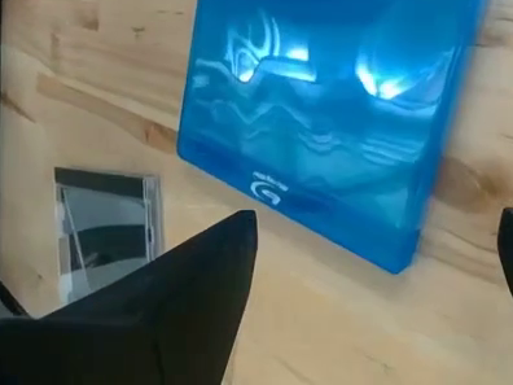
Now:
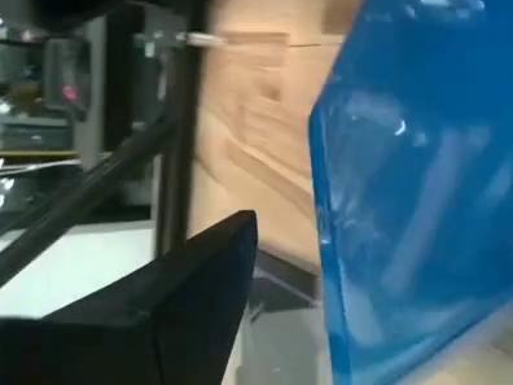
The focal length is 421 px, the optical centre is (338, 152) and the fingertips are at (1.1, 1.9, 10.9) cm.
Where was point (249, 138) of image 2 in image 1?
[66, 69]
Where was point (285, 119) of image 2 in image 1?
[106, 48]
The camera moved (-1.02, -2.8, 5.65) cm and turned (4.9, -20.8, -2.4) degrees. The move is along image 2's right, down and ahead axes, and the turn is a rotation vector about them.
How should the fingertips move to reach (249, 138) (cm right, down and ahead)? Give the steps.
Same point in image 1: (66, 69)
Lens distortion: small
Corrected for the turn = (66, 69) rotated by (-4.9, 20.8, 2.4) degrees = (252, 108)
Parallax in y = 108 − 138 = -30 px
Pixels from centre = 108 − 152 = -44 px
Depth = (focal length × move down − pixels from centre × move ahead) / parallax = (421 × (-2.8) − (-44) × 5.65) / (-30) = (-1178.8 − (-248.6)) / (-30) = -930.2 / (-30) = 31.0 cm
Right of the camera = (x − centre x) × depth / focal length = (249 − 338) × 31.0 / 421 = -6.6 cm
Down from the camera = (y − centre y) × depth / focal length = (138 − 152) × 31.0 / 421 = -1.0 cm
Offset = (right, down, depth) − fingertips = (-6.6, -1.0, 31.0) − (1.1, 1.9, 10.9) = (-7.7, -2.9, 20.1) cm
Would the fingertips close on that exact spot? no
